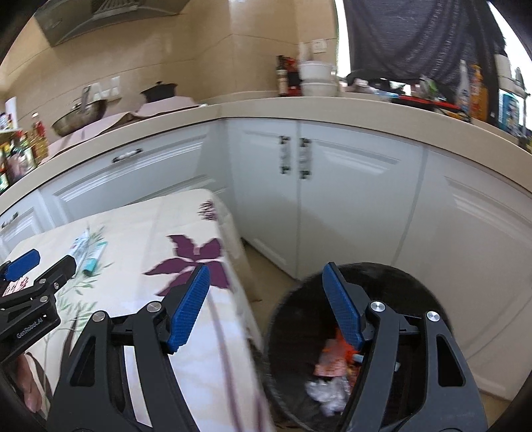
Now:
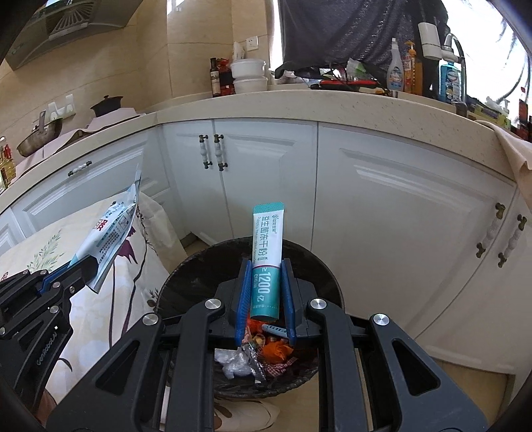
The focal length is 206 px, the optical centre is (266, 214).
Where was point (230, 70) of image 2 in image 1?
[297, 71]
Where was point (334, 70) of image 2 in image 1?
[406, 85]
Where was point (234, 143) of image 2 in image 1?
[322, 151]
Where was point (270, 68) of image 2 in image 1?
[338, 74]
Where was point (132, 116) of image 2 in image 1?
[190, 106]
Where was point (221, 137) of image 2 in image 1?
[309, 141]
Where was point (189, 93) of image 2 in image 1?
[253, 89]
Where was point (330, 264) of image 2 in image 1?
hidden
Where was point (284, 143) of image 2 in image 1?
[387, 160]
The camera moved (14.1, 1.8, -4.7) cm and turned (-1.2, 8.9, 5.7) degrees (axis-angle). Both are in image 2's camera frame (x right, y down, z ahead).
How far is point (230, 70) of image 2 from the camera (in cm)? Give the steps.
Match in image 1: (297, 71)
Lens distortion: too large to triangulate
Estimated depth ≈ 87.2 cm
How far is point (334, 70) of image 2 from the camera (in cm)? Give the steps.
Match in image 1: (406, 85)
Lens distortion: too large to triangulate
Estimated depth ≈ 72.0 cm
